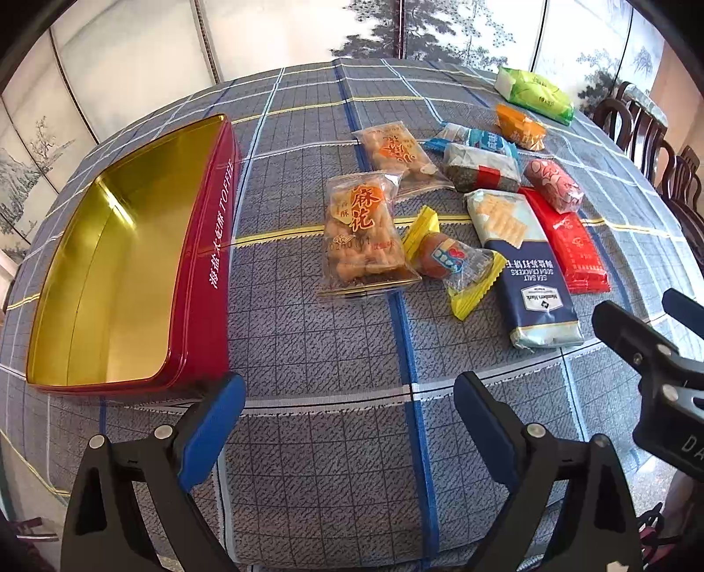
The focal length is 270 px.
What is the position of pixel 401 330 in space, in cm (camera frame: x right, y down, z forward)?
(2.7, 1.6, 14.0)

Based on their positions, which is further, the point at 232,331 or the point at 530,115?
the point at 530,115

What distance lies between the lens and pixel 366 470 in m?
0.110

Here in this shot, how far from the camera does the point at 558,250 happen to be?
0.491 ft

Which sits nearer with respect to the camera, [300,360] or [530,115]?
[300,360]

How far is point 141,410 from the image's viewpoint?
122 millimetres

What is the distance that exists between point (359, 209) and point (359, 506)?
6.23 inches

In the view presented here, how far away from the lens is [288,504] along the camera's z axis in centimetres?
10.2

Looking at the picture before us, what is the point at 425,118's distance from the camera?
250mm

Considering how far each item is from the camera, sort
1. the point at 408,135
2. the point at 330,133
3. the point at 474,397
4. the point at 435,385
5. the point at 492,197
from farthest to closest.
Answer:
the point at 330,133
the point at 408,135
the point at 492,197
the point at 435,385
the point at 474,397

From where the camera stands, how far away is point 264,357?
0.449 feet

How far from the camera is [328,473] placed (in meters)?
0.110

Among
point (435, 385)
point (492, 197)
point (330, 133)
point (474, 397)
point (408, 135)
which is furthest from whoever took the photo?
point (330, 133)

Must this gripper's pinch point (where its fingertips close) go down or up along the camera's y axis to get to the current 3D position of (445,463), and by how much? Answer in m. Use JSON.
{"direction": "down", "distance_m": 0.045}

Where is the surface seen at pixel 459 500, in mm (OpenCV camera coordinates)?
(53, 98, 98)

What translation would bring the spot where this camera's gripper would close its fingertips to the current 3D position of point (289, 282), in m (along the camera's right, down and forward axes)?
(-0.036, -0.045, 0.025)

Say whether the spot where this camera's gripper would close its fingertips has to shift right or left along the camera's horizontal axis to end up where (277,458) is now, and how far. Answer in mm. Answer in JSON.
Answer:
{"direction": "left", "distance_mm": 36}

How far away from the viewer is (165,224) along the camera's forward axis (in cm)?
19.1

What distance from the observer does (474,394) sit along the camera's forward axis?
87mm

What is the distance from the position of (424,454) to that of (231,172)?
0.758 feet

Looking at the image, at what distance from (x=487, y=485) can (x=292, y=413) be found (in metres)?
0.107

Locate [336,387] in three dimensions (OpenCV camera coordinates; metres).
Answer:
(-0.007, 0.044, 0.129)

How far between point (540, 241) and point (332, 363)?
0.155 m

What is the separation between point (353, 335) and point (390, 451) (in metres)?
0.063

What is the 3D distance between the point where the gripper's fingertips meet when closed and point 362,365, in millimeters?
8

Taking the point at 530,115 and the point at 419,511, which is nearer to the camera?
the point at 419,511

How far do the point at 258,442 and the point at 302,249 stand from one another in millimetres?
117
